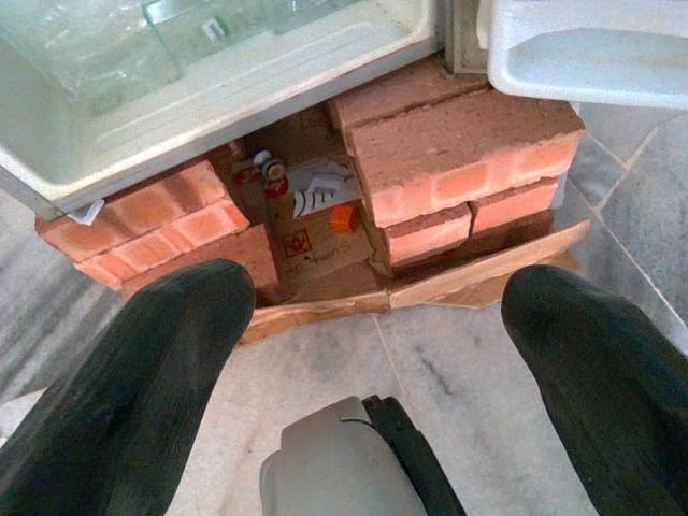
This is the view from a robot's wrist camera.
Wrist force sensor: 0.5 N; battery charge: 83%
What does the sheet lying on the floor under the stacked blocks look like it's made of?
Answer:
It looks like brown cardboard.
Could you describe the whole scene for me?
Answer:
An open white appliance that looks like a refrigerator rests on stacks of reddish bricks, with cardboard beneath them on a grey and white marble-like floor. A few small items, including an orange one, lie in the gap between the stacks. Two dark gripper fingers and a grey device show in the foreground.
checking depth order, the bricks at x=452, y=161 or the point at x=123, y=242 nearer the camera?
Answer:
The bricks at x=452, y=161
Camera-to-point at x=577, y=468 range? No need to be exact.
Answer:
8 cm
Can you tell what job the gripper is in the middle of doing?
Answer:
It isn't clear, as the gripper is open and holding nothing, though it is facing the small items on the floor beneath an open appliance.
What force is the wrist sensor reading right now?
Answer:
0.5 N
how about the point at x=194, y=301, is it farther than 3.8 cm from the camera
Answer:
Yes
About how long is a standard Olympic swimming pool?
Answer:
An Olympic swimming pool is 50 metres long.
